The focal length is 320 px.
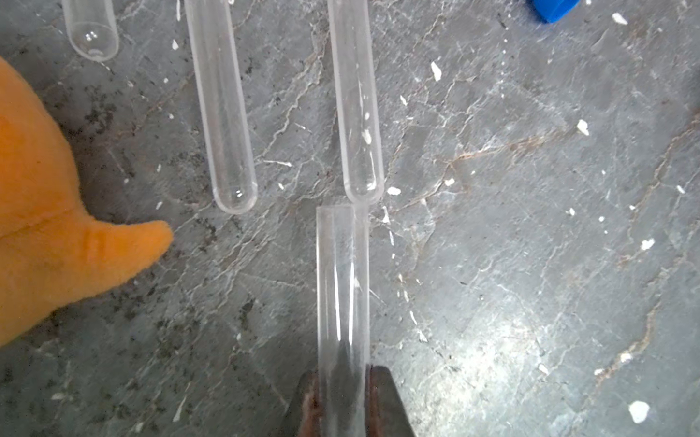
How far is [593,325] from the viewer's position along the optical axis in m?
0.119

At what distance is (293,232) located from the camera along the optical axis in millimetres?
111

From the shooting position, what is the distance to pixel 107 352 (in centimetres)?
10.1

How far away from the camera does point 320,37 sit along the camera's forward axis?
0.395 ft

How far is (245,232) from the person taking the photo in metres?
0.109

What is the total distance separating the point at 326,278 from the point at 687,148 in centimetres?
15.3

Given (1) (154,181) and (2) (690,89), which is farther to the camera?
(2) (690,89)

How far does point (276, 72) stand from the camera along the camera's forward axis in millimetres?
117

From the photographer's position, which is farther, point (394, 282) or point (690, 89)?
point (690, 89)

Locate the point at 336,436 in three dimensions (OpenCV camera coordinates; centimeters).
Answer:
(-0.3, 4.3, 7.0)

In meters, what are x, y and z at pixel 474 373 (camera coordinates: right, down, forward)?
(0.042, 0.049, 0.113)

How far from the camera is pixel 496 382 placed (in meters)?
0.113

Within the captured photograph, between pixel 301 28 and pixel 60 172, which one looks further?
pixel 301 28

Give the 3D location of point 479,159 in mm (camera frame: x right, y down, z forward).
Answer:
(48, -21, 122)

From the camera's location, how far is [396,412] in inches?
2.89

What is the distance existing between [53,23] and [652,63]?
23.1cm

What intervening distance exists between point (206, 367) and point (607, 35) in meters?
0.194

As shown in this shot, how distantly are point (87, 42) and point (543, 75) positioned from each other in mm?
168

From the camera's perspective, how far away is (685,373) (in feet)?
0.397

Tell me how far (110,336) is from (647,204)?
7.70 inches

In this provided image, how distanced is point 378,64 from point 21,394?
0.500ft
